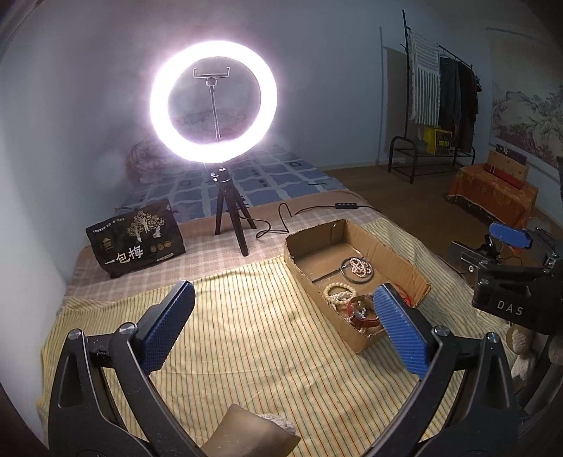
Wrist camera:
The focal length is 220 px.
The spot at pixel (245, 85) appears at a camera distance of thirty-seven centimetres.
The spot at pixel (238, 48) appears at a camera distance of thirty-one centimetres.
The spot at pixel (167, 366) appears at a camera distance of twenty-five centimetres.
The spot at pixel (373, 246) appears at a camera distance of forty-two centimetres.
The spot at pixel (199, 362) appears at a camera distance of twenty-seven centimetres.
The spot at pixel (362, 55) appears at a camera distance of one hundred forty-eight centimetres.
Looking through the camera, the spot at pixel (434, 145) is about one hundred sixty-seven centimetres away.
